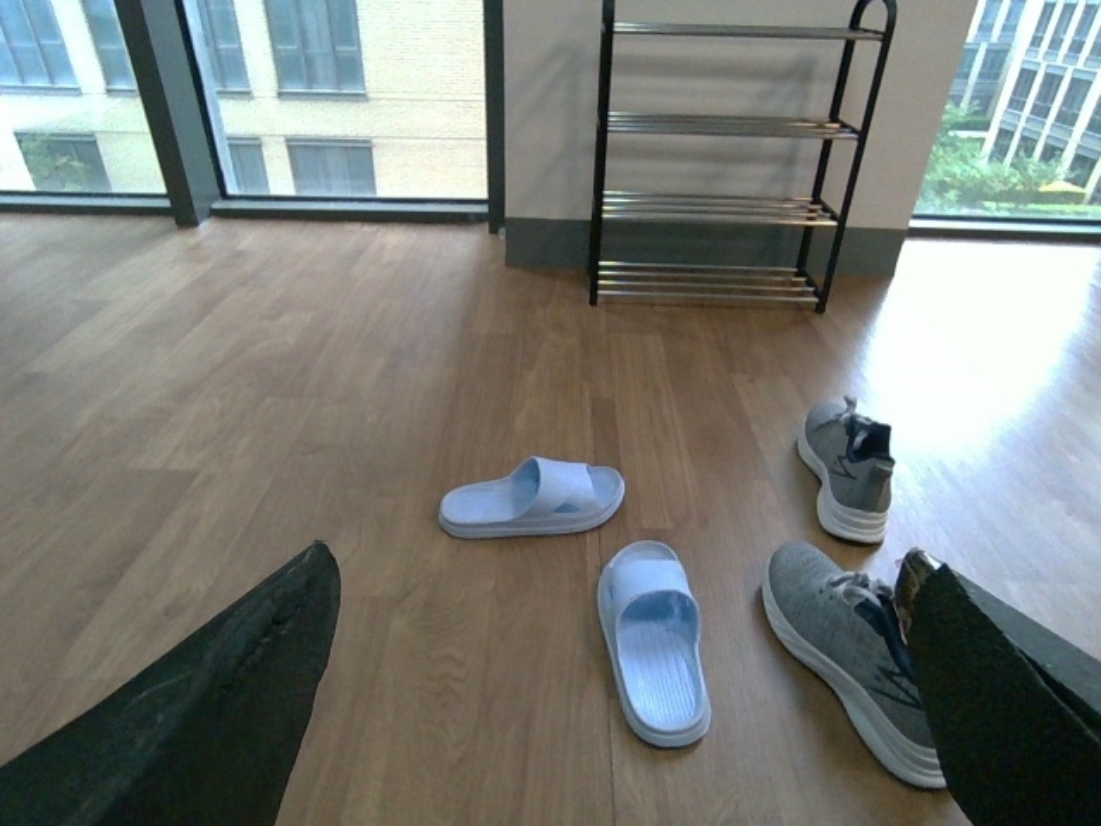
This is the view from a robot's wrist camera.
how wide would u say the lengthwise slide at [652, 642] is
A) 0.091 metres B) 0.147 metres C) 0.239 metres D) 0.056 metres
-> A
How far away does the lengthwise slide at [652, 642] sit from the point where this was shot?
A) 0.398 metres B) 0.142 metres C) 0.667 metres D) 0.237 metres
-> C
